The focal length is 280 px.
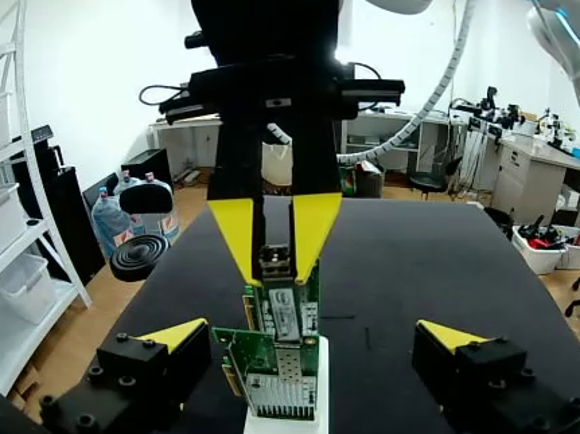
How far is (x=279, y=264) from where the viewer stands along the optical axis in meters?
0.132

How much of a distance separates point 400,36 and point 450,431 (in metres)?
3.109

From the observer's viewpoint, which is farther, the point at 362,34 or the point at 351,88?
the point at 362,34

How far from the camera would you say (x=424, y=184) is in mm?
1828

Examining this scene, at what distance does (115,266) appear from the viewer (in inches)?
42.04

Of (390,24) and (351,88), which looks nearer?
(351,88)

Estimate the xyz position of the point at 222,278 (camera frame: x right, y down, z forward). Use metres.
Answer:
(-0.106, 0.096, 0.428)

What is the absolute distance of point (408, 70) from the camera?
2.449 meters

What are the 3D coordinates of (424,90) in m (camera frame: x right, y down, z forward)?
(1.380, -1.334, 2.502)

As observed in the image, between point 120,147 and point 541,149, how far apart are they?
3338 millimetres

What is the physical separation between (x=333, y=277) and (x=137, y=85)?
2754mm

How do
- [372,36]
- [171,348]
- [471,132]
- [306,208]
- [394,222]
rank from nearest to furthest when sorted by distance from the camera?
1. [171,348]
2. [306,208]
3. [394,222]
4. [471,132]
5. [372,36]

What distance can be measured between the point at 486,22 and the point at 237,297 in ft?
11.299

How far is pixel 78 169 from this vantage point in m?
1.735

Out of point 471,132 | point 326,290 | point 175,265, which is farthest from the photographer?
point 471,132

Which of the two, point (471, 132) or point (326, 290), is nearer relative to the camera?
point (326, 290)

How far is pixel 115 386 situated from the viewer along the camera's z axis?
5.5cm

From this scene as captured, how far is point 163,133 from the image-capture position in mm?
2769

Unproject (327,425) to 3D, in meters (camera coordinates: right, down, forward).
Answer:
(0.032, 0.199, 0.215)

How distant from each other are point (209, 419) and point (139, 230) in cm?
192.5

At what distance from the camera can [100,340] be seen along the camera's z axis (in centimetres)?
113.0

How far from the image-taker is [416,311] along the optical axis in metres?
0.345

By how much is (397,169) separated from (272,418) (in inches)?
118.31
